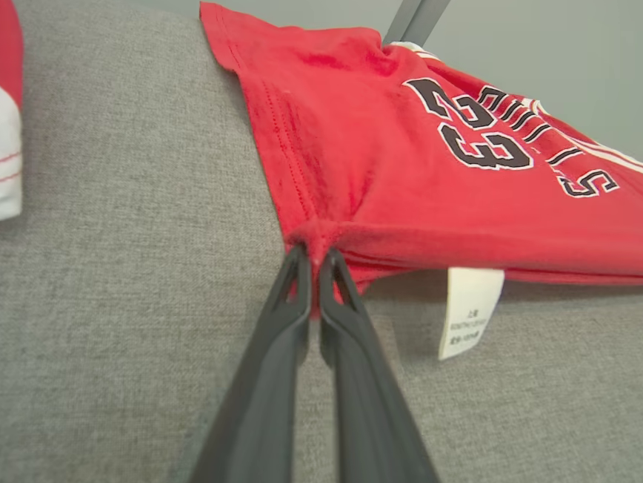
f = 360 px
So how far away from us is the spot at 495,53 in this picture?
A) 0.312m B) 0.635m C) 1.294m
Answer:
B
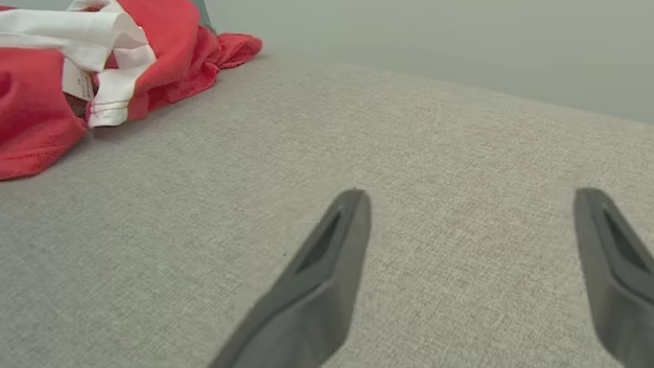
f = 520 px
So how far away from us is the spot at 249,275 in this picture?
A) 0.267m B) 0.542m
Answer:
A
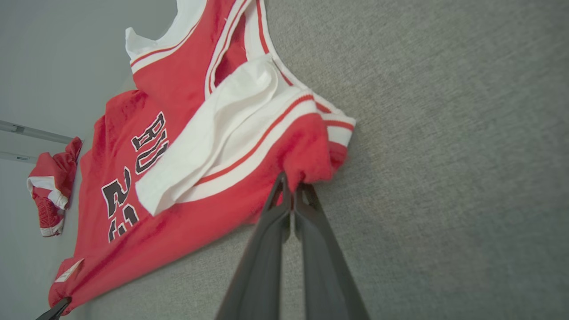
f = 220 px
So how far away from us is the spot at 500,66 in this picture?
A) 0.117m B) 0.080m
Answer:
B
